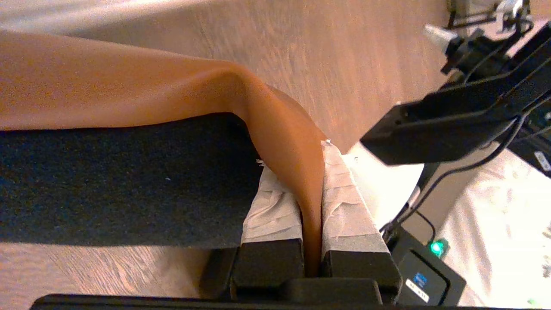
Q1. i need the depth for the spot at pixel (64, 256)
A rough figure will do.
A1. approx. 58cm

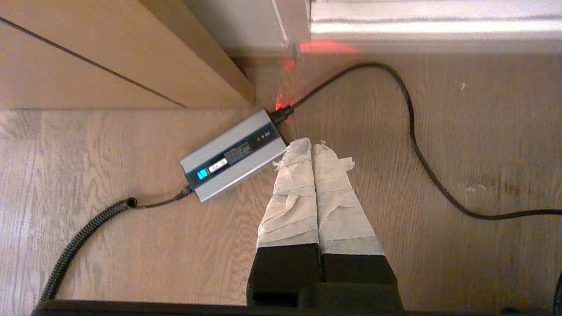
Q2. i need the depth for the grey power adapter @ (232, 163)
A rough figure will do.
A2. approx. 60cm

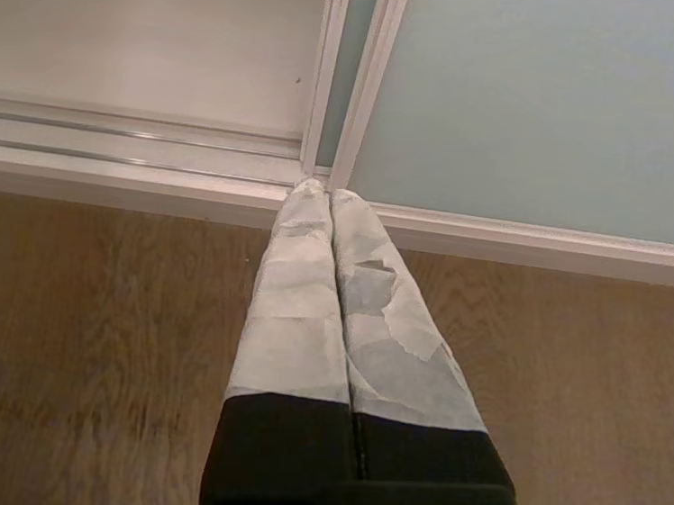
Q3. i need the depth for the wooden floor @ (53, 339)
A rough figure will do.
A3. approx. 68cm

